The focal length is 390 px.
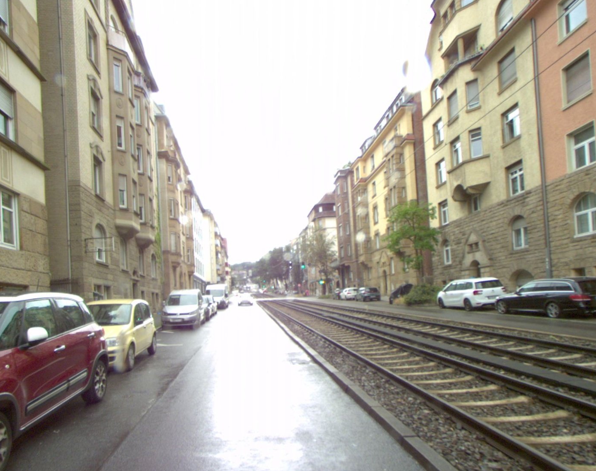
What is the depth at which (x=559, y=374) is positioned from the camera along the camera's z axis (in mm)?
7118

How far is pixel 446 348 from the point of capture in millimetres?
10501

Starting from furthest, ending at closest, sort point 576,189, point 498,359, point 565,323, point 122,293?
point 576,189, point 122,293, point 565,323, point 498,359

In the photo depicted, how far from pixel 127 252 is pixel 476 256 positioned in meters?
23.2

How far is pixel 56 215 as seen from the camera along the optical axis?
15.6 meters

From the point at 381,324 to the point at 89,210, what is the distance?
13487 mm

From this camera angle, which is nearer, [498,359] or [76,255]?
[498,359]

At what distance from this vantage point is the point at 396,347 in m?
10.3

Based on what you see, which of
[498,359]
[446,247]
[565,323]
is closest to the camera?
[498,359]

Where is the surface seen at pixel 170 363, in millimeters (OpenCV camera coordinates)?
(-3209, 3155, 9030)

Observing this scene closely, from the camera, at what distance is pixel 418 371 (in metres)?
8.07

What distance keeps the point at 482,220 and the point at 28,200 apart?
88.2 feet

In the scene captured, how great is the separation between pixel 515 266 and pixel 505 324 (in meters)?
11.6

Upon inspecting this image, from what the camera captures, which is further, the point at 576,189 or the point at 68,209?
the point at 576,189

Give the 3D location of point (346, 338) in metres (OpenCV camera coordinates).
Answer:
(1.57, 3.60, 13.50)

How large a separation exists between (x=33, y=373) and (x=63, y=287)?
13532mm

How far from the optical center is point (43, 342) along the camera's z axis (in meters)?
3.91

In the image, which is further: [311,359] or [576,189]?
[576,189]

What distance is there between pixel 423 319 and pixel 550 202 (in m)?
10.9

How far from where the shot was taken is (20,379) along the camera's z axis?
3289mm

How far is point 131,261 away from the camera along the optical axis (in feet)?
73.4

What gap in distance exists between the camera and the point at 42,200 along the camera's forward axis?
12.7m

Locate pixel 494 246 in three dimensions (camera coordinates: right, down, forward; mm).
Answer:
(12386, 993, 27449)
